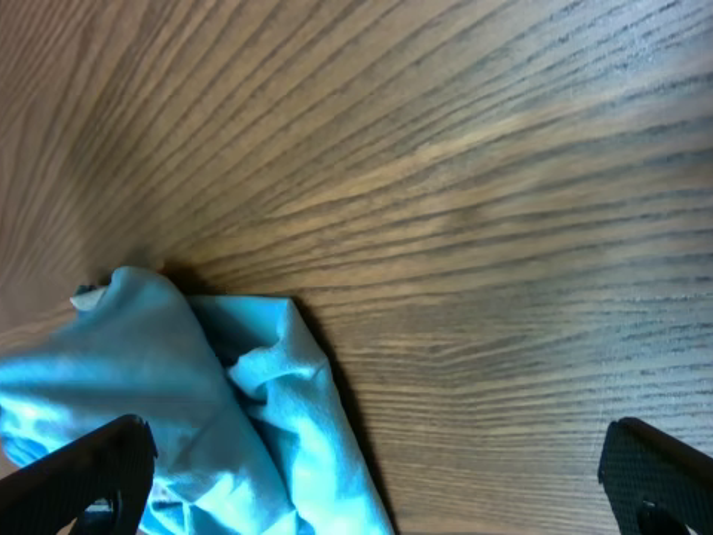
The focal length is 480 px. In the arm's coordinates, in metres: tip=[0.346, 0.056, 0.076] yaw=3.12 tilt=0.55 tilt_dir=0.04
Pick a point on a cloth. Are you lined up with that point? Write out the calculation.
Cloth: pixel (260, 473)
Where the gripper would land: (512, 273)
Gap right in the image ~ -0.090 m
Gap up in the image ~ -0.111 m
Image right, in the arm's axes = (cos(yaw), sin(yaw)) = (cos(3.12), sin(3.12)) = (-1.000, 0.022)
Image up, in the arm's axes = (-sin(yaw), cos(yaw)) = (-0.022, -1.000)
Move = gap right * image right + gap up * image up = -0.090 * (-1.000, 0.022) + (-0.111) * (-0.022, -1.000) = (0.092, 0.109) m
Target = tip + move = (0.346, 0.056) + (0.092, 0.109) = (0.438, 0.165) m
Length of the move = sqrt(0.092**2 + 0.109**2) = 0.143 m
Lined up (within 0.02 m)? 0.143 >= 0.02, so no
